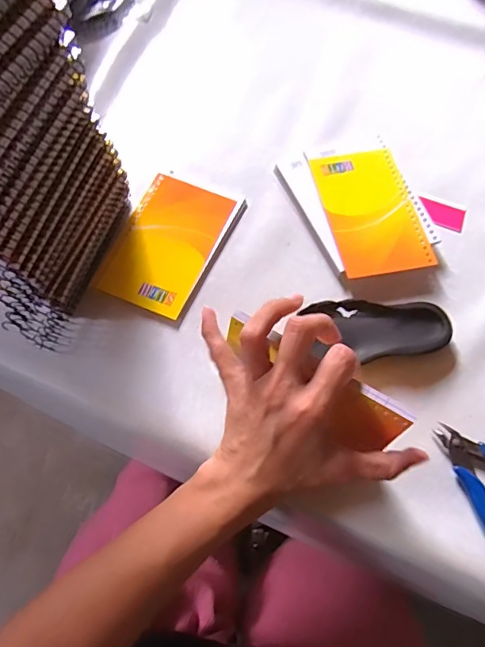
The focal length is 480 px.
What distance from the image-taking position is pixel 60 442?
42.65 inches

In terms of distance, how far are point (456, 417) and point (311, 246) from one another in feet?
0.60

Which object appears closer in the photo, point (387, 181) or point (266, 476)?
point (266, 476)

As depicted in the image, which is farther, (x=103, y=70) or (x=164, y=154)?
(x=103, y=70)

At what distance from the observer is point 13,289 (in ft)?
1.01

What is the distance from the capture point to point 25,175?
0.935 ft

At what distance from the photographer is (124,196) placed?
1.400 feet

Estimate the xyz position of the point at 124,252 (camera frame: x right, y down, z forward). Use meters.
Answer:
(-0.102, -0.061, 0.416)

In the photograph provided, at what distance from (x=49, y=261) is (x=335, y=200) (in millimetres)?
249

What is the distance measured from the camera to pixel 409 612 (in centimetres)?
42.8

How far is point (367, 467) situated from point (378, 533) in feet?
0.28

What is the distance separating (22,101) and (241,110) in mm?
281

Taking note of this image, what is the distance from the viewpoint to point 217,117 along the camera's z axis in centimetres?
48.6

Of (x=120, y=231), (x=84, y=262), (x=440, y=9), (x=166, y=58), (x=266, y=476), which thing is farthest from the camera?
(x=440, y=9)

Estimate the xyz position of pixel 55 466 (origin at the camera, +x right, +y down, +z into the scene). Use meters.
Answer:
(-0.419, 0.320, 1.074)

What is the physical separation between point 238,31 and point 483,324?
40.0cm

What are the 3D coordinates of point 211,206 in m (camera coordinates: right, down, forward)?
(-0.028, -0.106, 0.437)

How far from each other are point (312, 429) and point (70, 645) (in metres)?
0.19

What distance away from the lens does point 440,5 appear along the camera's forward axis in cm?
56.6

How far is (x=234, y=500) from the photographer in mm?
299

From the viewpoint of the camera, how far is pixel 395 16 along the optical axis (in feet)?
1.82

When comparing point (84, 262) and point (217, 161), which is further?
point (217, 161)

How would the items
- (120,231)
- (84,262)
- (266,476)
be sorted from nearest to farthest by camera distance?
(266,476)
(84,262)
(120,231)
